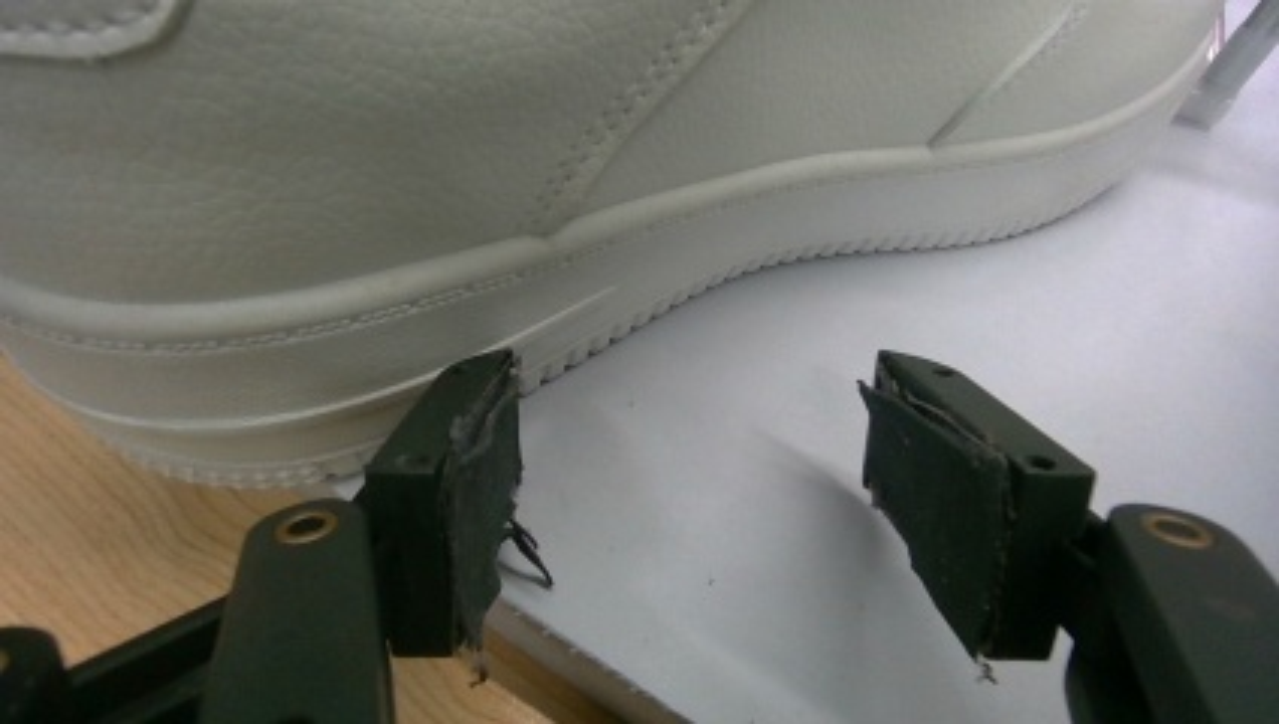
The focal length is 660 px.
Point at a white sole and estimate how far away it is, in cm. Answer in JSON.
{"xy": [547, 297], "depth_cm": 10.1}
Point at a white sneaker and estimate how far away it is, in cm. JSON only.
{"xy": [339, 191], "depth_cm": 7.2}
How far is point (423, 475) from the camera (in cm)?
6.3
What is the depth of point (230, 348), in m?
0.08
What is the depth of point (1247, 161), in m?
0.19
